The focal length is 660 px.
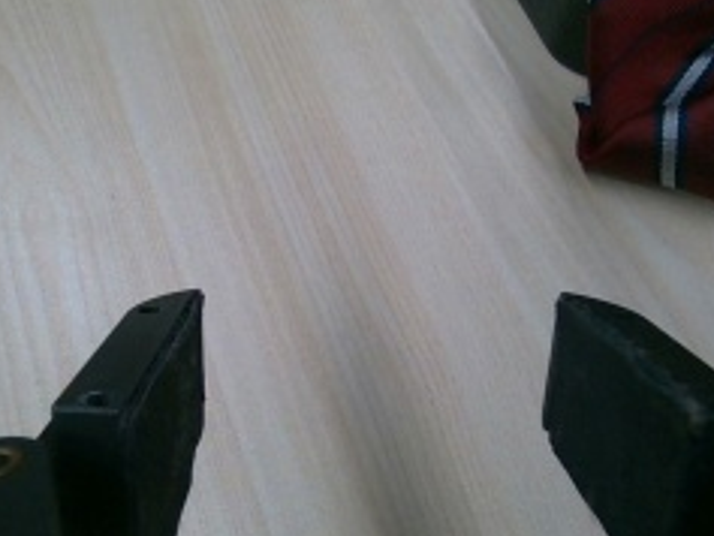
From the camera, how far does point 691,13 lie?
161mm

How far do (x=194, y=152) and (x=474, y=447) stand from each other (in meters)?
0.12

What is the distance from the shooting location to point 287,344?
0.575ft

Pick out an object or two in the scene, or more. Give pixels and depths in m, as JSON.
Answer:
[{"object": "table", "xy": [474, 188], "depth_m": 0.188}]

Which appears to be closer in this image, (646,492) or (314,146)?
(646,492)

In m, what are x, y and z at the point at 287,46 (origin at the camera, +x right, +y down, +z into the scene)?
(-0.022, -0.068, 0.203)

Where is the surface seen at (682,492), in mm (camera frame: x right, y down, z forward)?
(35, 25, 73)

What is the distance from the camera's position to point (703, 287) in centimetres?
17.9

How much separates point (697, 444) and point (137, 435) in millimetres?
60

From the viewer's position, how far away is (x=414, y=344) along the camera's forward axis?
0.574 feet

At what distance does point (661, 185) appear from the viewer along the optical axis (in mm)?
188

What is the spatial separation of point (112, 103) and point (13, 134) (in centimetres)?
3.2

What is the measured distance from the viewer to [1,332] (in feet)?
0.58

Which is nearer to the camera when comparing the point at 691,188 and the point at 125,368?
the point at 125,368

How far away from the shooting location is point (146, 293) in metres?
0.18

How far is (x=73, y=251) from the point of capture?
0.18 metres

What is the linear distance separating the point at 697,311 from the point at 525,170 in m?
0.06
